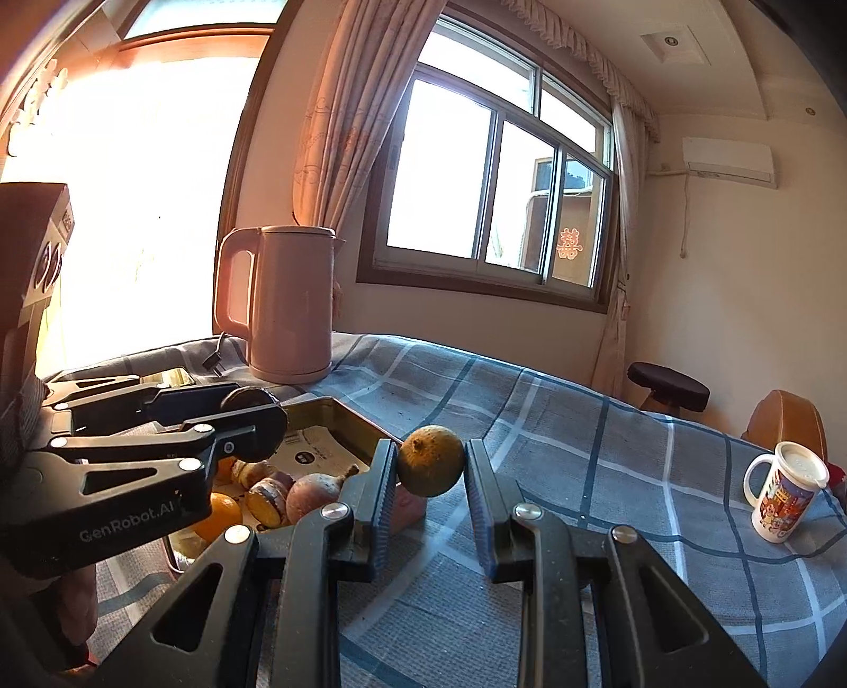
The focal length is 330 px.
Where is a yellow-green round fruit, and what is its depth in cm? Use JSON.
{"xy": [430, 462], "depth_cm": 10.7}
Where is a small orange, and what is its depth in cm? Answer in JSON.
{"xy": [225, 507], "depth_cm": 16.6}
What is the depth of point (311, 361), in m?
0.462
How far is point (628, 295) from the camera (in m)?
2.040
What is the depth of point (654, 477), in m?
0.302
